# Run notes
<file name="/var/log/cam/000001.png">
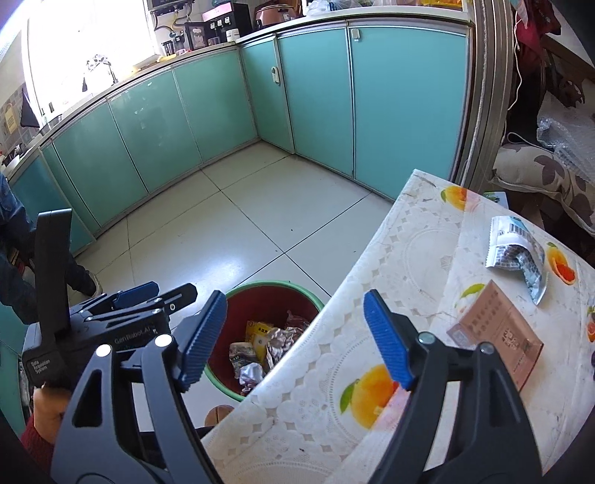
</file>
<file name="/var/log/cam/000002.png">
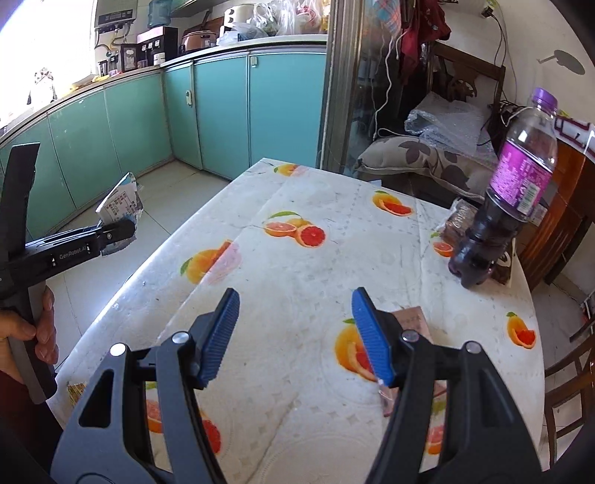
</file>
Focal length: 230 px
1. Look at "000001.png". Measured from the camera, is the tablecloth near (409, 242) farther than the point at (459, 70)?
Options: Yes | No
No
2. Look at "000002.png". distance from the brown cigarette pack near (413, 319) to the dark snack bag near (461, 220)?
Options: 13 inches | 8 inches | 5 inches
8 inches
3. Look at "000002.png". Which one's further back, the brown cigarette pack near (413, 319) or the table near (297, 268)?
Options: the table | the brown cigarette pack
the table
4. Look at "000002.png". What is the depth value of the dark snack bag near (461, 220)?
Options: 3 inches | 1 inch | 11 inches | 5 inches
11 inches
